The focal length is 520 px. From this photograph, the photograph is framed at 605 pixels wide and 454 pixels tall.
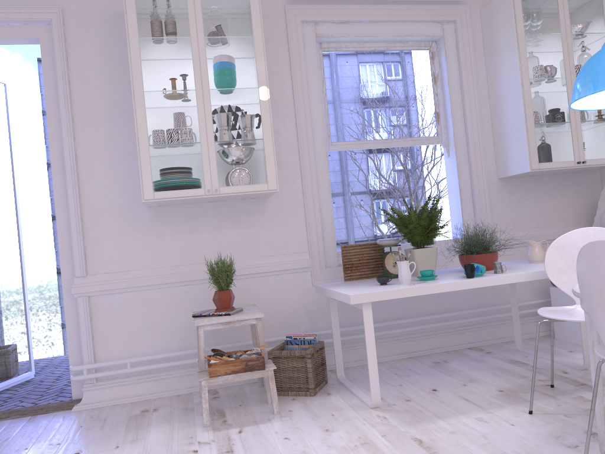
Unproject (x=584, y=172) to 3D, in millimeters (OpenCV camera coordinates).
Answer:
(2274, -437, 4232)

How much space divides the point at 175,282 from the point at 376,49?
229 centimetres

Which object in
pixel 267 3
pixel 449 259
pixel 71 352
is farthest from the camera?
pixel 449 259

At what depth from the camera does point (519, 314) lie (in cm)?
398

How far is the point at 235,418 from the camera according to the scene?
2824 millimetres

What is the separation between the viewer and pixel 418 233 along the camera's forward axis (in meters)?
3.23

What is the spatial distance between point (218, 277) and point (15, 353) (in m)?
2.11

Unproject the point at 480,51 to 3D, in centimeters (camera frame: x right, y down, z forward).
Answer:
(138, -136, 406)

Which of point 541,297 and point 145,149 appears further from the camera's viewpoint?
point 541,297

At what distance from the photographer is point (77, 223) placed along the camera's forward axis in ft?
10.9

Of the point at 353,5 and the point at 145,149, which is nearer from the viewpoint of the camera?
the point at 145,149

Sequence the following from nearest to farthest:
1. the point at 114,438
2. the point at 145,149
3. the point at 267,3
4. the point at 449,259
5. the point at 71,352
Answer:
the point at 114,438 < the point at 145,149 < the point at 71,352 < the point at 267,3 < the point at 449,259

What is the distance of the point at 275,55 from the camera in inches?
145

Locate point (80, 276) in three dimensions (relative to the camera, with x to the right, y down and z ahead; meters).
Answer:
(-1.42, 0.31, 3.34)

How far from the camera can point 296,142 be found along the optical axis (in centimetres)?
371

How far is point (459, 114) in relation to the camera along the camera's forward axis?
13.3ft

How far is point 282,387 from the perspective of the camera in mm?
3223

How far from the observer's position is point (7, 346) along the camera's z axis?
398 cm

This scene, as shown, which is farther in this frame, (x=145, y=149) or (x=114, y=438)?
(x=145, y=149)

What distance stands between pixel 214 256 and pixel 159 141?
2.85 feet

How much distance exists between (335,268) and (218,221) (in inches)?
35.2

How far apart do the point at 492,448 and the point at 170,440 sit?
1.51 m

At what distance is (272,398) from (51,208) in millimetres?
4769
